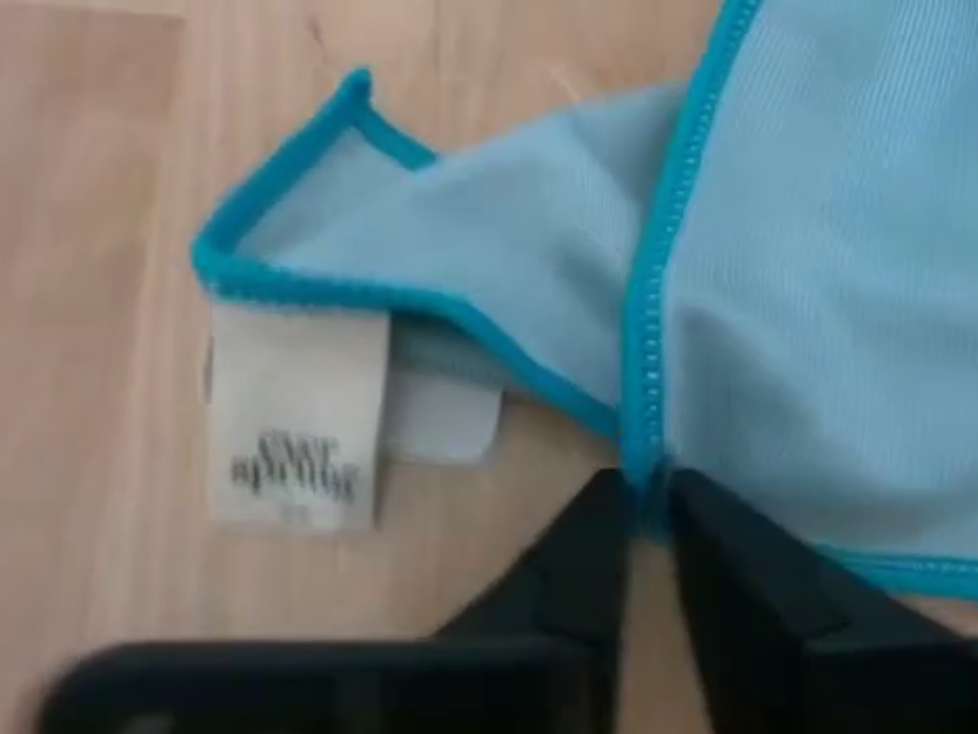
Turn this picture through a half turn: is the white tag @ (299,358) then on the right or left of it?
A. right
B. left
A
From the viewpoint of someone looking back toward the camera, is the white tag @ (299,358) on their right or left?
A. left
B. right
B
